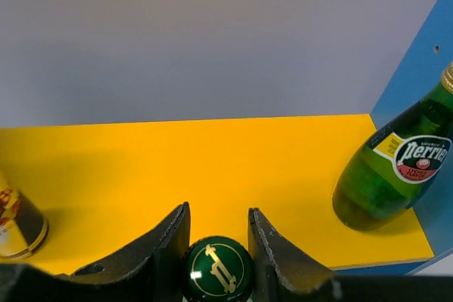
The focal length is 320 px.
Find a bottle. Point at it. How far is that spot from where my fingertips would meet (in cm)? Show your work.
Where the fingertips would meet: pixel (220, 214), depth ≈ 14.9 cm
Bottle: pixel (397, 164), depth ≈ 24.0 cm
Forward = object depth - fingertip depth = 24.0 - 14.9 = 9.1 cm
Right of the fingertips ≈ 13.2 cm
Down from the fingertips ≈ -2.7 cm
Straight-line distance = √(forward² + right² + down²) = √(9.1² + 13.2² + (-2.7)²) = 16.3 cm
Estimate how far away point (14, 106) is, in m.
0.464
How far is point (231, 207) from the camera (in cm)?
33.1
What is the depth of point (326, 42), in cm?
44.7
